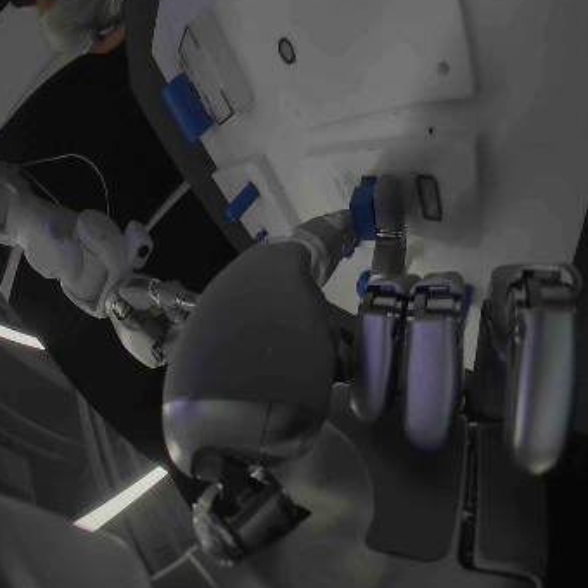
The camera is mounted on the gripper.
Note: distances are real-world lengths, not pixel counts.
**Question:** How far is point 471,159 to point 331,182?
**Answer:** 9.7 centimetres

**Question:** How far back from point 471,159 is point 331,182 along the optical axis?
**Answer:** 8.3 centimetres

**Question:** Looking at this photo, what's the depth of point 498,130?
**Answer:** 5.9 centimetres

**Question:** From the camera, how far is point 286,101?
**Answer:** 12.8 centimetres

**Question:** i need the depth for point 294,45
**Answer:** 9.4 centimetres

